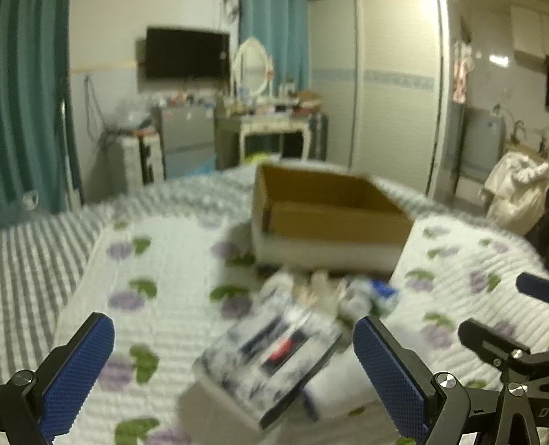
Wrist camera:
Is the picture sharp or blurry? Blurry
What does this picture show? A gripper with blue-padded fingers is over a bed with a flower-print cover, where an open cardboard box sits behind a patterned packet and some pale items, with a dressing table, a TV and teal curtains in the background.
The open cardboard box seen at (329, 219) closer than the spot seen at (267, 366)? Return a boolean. False
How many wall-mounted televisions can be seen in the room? One
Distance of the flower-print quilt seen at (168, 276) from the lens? The range from the camera to the flower-print quilt seen at (168, 276) is 0.37 metres.
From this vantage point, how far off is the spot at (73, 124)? From the viewpoint of this photo, the spot at (73, 124) is 1.57 metres away.
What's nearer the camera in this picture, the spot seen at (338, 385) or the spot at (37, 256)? Of the spot seen at (338, 385) and the spot at (37, 256), the lower depth value goes to the spot seen at (338, 385).
